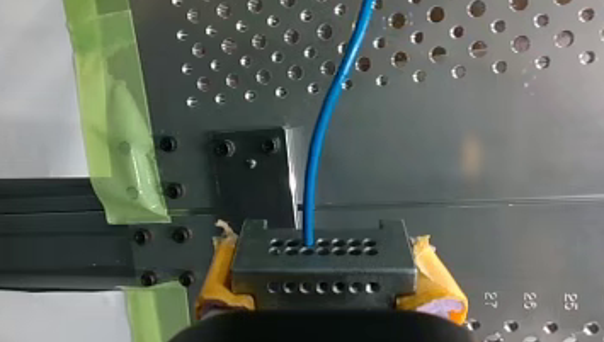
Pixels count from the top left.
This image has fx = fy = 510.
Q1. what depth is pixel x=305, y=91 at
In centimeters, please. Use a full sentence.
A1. Seen from the camera, pixel x=305, y=91 lies at a depth of 29.6 centimeters.

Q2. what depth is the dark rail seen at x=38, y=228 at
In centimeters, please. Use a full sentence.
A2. Seen from the camera, the dark rail seen at x=38, y=228 lies at a depth of 38.6 centimeters.

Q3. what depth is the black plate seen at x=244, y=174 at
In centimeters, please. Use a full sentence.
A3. Seen from the camera, the black plate seen at x=244, y=174 lies at a depth of 31.2 centimeters.

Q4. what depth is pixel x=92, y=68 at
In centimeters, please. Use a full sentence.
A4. Seen from the camera, pixel x=92, y=68 lies at a depth of 33.9 centimeters.

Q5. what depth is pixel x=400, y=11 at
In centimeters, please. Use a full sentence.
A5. Seen from the camera, pixel x=400, y=11 lies at a depth of 27.2 centimeters.

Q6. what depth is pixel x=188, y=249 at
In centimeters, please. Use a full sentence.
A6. Seen from the camera, pixel x=188, y=249 lies at a depth of 33.9 centimeters.

